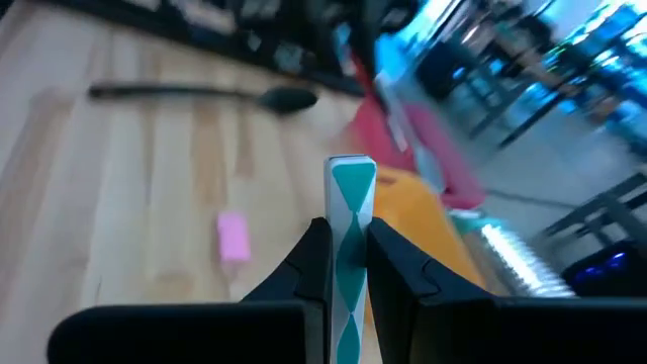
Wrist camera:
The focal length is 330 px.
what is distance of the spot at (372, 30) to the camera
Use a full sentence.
From the viewpoint of this photo, the spot at (372, 30) is 311 millimetres away.
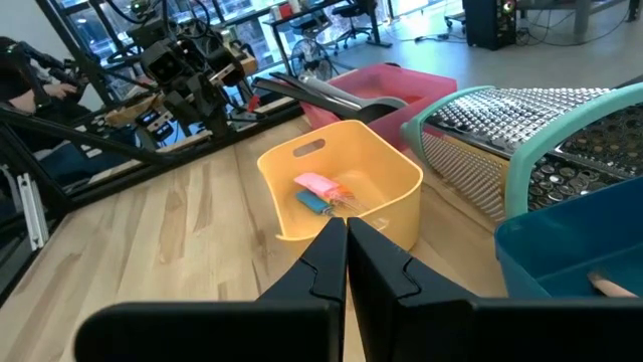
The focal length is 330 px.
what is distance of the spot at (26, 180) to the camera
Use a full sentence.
From the viewpoint of this photo, the spot at (26, 180) is 619 millimetres away.
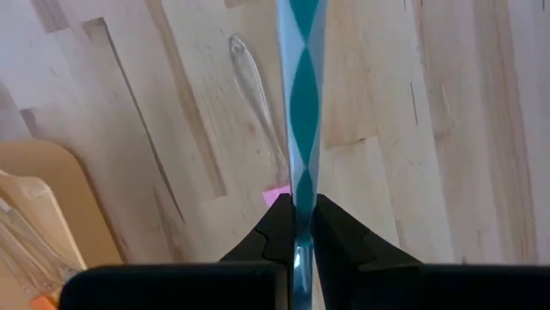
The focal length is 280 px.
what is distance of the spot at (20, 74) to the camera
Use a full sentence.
From the viewpoint of this photo, the spot at (20, 74) is 206 millimetres away.
